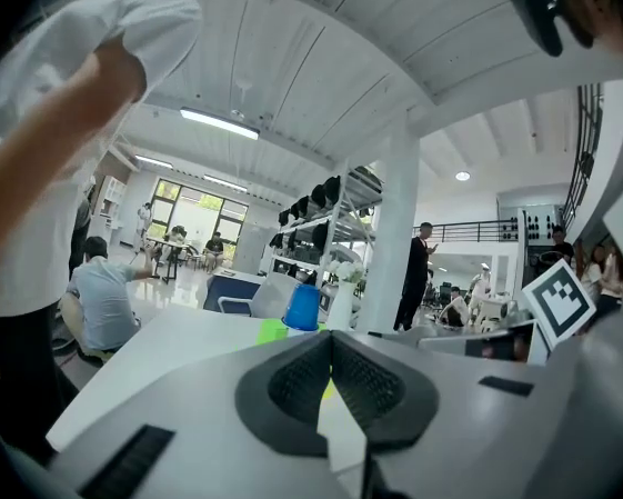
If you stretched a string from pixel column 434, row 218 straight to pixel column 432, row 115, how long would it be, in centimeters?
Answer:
~579.4 cm
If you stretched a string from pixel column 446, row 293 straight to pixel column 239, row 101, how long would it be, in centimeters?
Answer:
~728.6 cm
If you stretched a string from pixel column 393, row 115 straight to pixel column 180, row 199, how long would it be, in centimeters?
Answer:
~540.4 cm
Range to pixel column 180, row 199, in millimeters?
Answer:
~4123 mm
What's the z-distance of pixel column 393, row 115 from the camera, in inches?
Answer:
~59.4 in
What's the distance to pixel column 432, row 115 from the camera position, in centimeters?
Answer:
~110.9 cm
